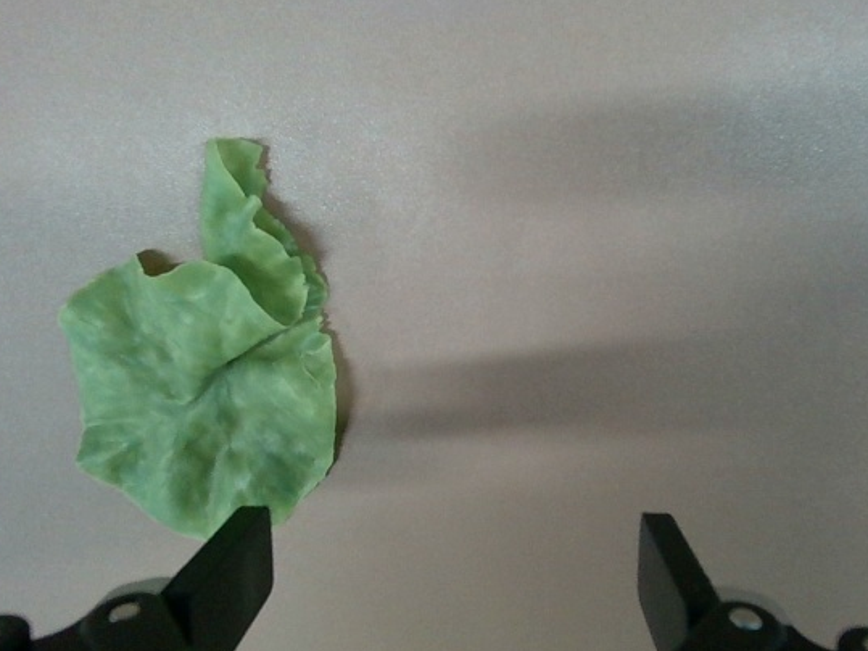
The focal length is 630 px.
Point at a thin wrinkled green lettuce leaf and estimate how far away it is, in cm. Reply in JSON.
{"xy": [203, 360], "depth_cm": 21.5}
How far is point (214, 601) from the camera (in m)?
0.12
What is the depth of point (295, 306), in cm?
21.6
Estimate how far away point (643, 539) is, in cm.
14.4
